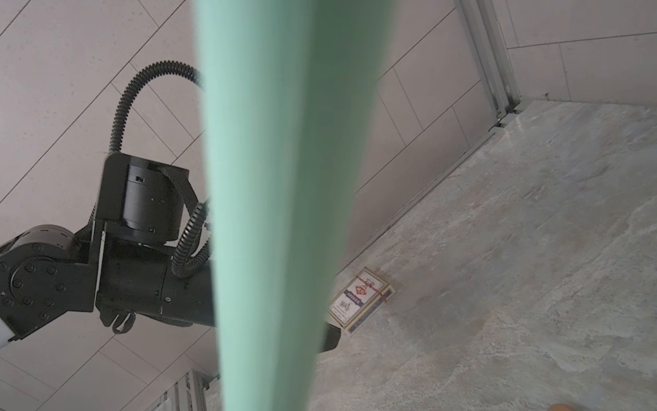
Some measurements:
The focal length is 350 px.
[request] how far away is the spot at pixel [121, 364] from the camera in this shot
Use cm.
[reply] 58.7cm
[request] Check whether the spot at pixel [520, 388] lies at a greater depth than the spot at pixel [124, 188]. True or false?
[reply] True
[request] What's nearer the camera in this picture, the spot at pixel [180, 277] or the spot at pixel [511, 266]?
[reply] The spot at pixel [180, 277]
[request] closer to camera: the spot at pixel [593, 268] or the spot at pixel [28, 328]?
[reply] The spot at pixel [28, 328]
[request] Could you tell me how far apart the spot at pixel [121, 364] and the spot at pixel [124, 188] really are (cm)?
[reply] 49.7cm
